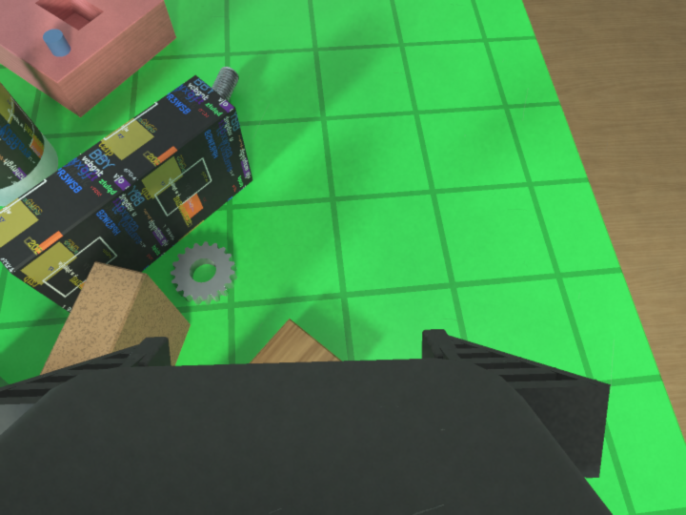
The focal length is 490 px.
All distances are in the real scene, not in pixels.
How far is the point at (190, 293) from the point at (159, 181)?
about 0.056 m

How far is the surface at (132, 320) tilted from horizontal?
about 90°

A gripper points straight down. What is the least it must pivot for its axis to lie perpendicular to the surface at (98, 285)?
about 0°

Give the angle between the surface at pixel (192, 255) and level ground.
about 1°

